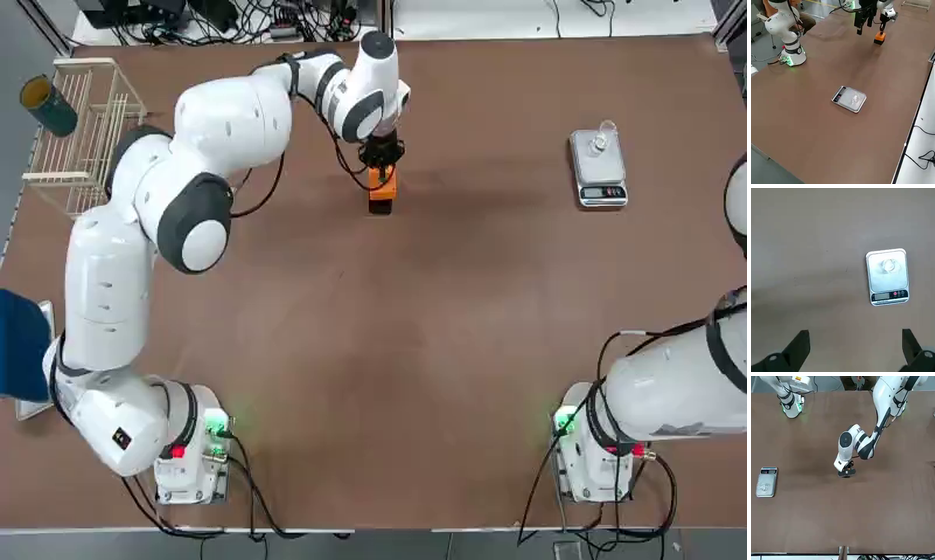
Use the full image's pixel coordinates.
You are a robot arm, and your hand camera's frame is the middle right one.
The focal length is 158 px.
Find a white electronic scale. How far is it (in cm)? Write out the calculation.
Position in the image: (875, 280)
Endpoints: (885, 249), (891, 304)
Span in pixels = sqrt((891 - 885)**2 + (304 - 249)**2) = 55 px
True span ~ 20.6 cm
Depth = focal length * true span / span in pixels = 158 * 20.6 / 55 = 59.2 cm
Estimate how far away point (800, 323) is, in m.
0.60
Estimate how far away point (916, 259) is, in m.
0.60
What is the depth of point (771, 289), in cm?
58.2
